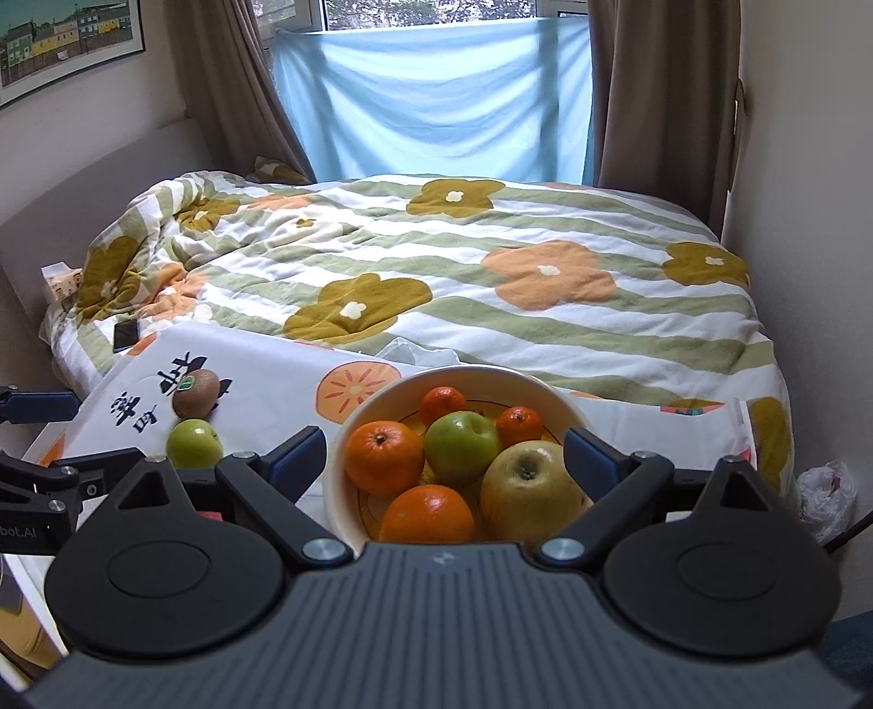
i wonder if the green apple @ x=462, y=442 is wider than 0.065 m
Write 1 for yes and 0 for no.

0

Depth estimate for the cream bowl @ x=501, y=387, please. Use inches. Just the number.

13.2

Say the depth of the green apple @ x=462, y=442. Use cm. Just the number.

26.6

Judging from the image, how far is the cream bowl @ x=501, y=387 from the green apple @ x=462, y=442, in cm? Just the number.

8.3

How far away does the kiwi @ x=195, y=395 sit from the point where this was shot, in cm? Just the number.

34.4

